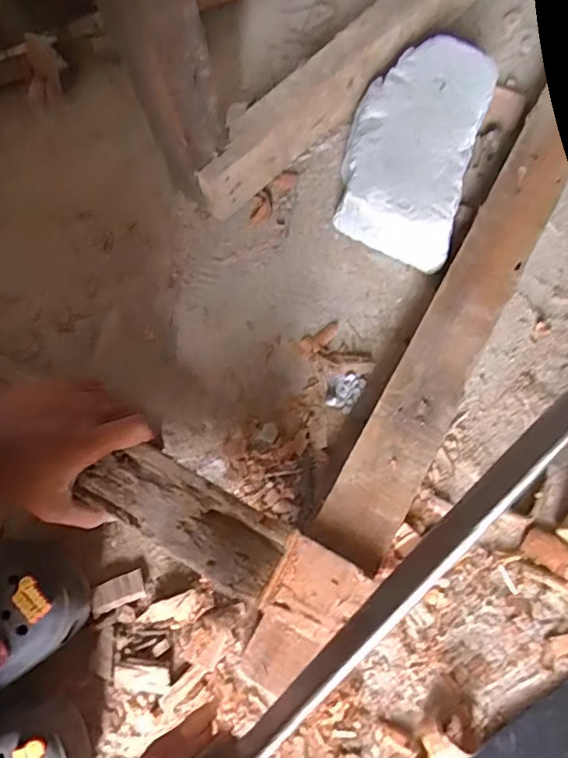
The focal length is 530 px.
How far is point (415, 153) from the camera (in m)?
0.483
